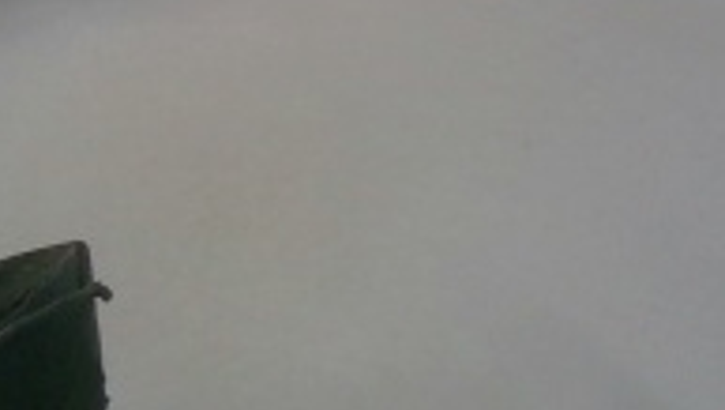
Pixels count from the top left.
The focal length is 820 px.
> Is the camera more than 30 cm away from the surface at <715, 291>? Return a boolean.
false
> Estimate the distance between the camera and the surface at <666, 62>. Use centimeters.
roughly 29.1 cm
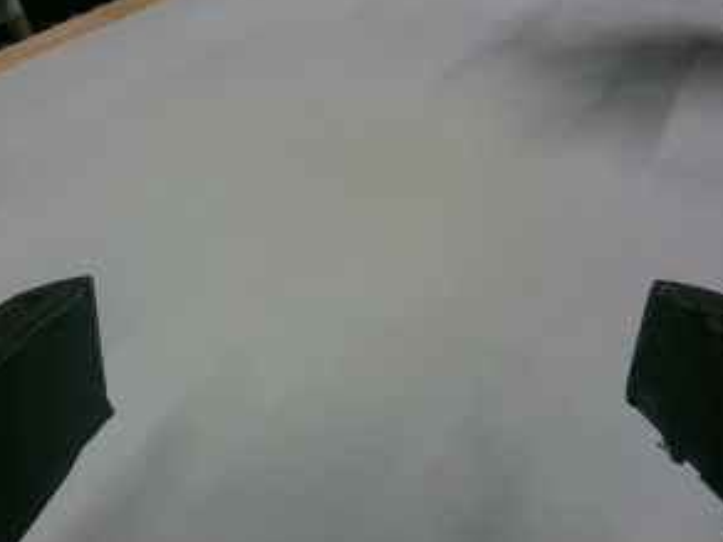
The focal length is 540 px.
> Is the camera more than 35 cm away from the surface at <419, 184>? Return a boolean.
false
> Estimate the distance between the camera and the surface at <281, 105>. Use centimeters.
roughly 34.3 cm
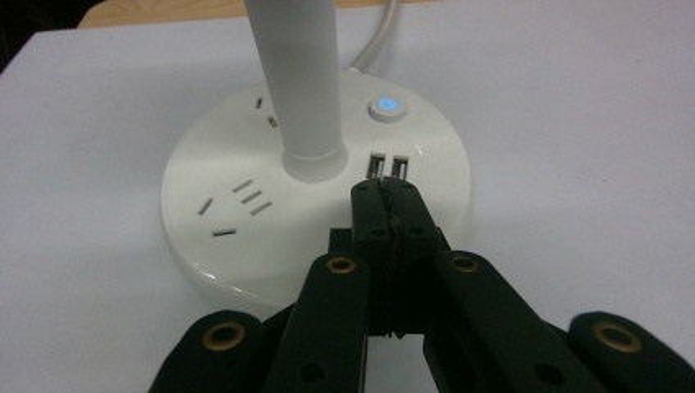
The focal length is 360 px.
> Is the camera more than 45 cm away from the surface at <56, 107>? Return a boolean.
false
> Estimate the distance between the camera and the surface at <179, 90>. Use centimeters.
roughly 21.1 cm
